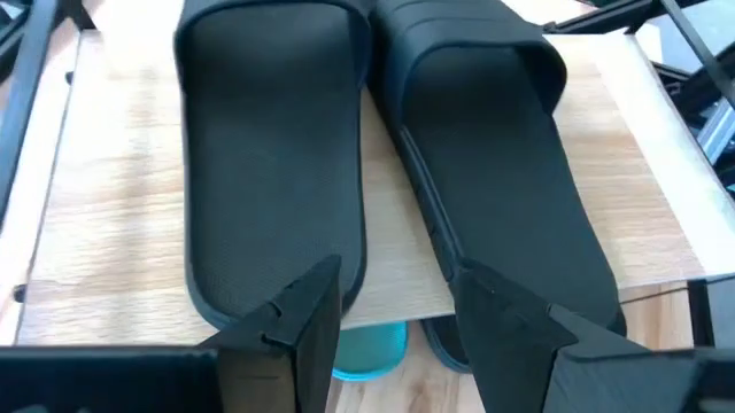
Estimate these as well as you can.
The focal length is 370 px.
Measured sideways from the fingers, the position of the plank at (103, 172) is 15 cm to the left.
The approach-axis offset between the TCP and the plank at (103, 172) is 9 cm.
